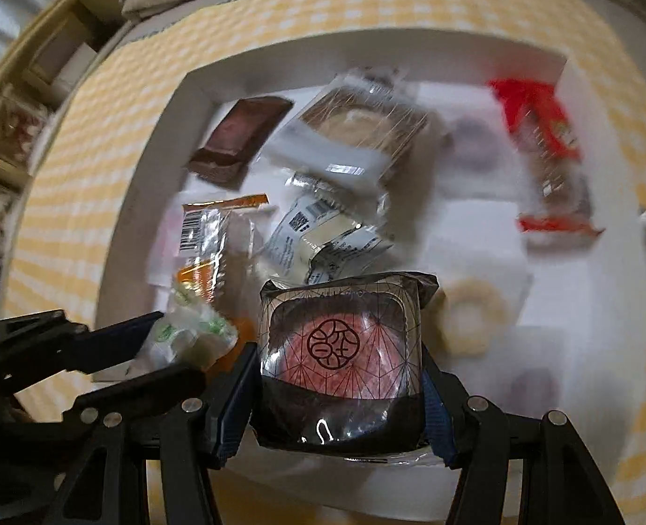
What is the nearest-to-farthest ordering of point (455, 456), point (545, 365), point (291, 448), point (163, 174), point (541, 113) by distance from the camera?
point (455, 456), point (291, 448), point (545, 365), point (541, 113), point (163, 174)

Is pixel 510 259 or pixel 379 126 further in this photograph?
pixel 379 126

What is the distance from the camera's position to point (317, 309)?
0.323 feet

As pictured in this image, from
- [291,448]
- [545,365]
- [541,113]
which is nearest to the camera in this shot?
[291,448]

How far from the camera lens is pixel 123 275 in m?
0.179

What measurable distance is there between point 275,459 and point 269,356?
3.60 inches

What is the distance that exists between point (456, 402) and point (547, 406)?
0.312 feet

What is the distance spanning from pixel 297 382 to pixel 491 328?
0.100m

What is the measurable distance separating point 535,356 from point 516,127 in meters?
0.142

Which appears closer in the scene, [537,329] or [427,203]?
[537,329]

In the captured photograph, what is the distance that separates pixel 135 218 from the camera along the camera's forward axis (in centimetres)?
18.6

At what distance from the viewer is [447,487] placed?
0.348 feet

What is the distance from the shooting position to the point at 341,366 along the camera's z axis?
88mm

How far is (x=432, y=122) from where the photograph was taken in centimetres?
16.5

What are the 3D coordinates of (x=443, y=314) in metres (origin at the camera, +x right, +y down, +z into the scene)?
(0.060, 0.026, 0.134)

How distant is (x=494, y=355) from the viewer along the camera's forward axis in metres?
0.121

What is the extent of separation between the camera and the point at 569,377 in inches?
4.07

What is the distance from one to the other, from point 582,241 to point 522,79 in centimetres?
12.7

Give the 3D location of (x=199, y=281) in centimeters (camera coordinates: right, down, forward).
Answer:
(-6.9, 1.0, 15.3)

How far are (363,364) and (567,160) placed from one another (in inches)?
6.62

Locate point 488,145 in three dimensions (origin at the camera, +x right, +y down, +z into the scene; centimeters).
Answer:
(10.3, -7.5, 15.1)

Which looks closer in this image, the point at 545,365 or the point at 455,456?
the point at 455,456

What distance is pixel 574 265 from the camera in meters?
0.118
